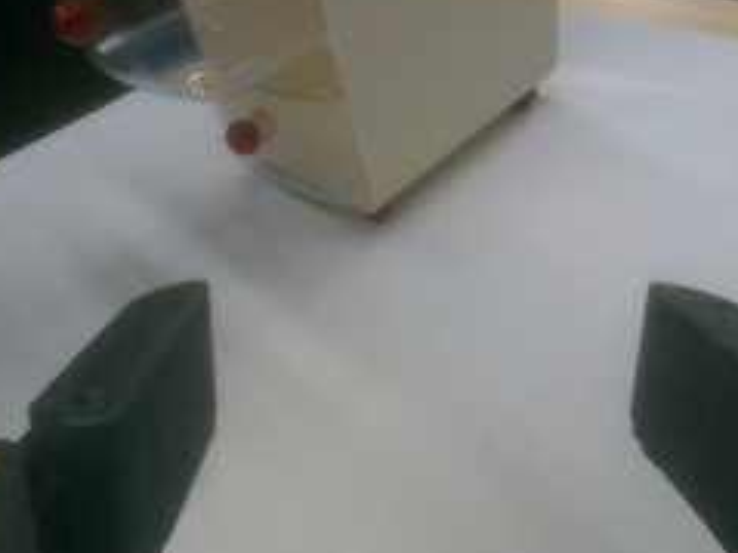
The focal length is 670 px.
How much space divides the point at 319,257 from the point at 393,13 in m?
0.120

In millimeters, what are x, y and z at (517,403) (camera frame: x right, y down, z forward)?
(55, 47, 251)

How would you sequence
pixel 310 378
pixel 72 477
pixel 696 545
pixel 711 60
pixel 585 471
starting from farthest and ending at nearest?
1. pixel 711 60
2. pixel 310 378
3. pixel 585 471
4. pixel 696 545
5. pixel 72 477

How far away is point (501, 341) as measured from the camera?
0.275 metres

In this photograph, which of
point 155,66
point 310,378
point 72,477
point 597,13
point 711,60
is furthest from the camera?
point 597,13

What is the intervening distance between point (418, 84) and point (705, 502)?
0.262m

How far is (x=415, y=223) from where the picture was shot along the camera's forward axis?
0.340 metres

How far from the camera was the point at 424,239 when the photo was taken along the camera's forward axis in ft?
1.085

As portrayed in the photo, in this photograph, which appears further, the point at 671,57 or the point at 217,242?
the point at 671,57

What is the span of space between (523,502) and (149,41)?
0.209 m

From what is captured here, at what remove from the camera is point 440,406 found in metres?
0.257

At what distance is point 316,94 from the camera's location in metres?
0.292

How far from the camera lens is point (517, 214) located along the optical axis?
1.081 feet

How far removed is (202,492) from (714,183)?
26.7cm

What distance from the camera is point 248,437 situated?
264mm

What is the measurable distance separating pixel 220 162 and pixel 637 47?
27.3 cm

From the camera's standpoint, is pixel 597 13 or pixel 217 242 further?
pixel 597 13

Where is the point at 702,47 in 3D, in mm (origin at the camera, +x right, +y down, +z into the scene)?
(203, -139, 408)

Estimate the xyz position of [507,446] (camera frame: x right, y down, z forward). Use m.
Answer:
(0.050, 0.061, 0.239)

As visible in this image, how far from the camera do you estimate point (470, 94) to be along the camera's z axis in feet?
1.130

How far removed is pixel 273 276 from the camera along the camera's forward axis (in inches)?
13.12

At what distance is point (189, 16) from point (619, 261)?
200 mm
